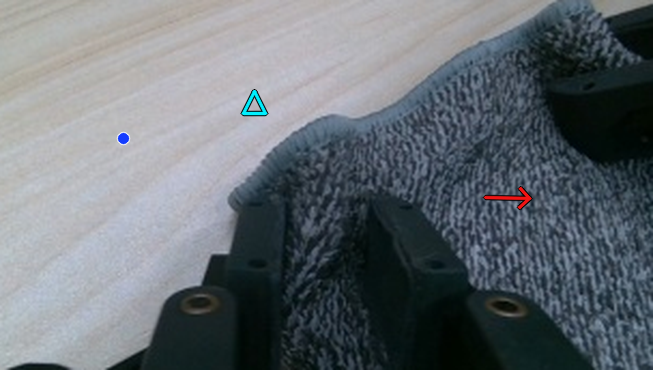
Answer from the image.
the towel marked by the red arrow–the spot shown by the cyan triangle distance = 0.077 meters.
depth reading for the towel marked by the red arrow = 0.111 meters.
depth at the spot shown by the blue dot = 0.125 meters.
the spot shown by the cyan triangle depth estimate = 0.136 meters.
